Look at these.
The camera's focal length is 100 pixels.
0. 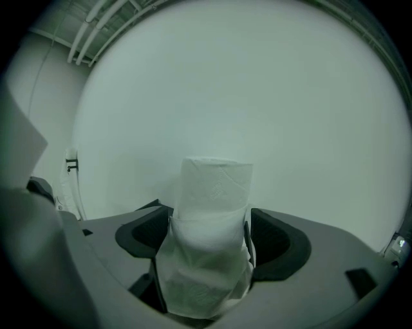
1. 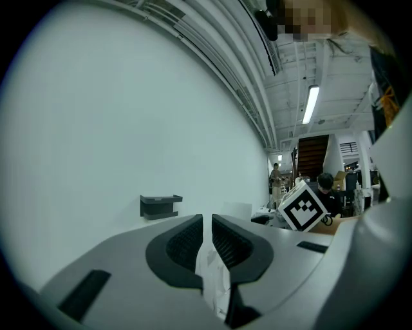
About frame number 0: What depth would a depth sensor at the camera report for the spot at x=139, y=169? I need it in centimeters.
19.5 cm
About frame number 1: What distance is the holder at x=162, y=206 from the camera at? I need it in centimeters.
41.6 cm
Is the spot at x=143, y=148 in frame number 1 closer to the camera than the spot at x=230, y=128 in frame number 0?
nope
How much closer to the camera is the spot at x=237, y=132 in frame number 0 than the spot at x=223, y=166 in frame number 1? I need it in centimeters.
80.6 cm
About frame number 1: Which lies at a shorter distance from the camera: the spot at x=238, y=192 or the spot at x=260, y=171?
the spot at x=238, y=192
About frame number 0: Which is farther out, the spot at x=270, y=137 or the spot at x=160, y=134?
the spot at x=160, y=134
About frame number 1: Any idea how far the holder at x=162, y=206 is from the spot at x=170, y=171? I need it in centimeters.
18.9 cm
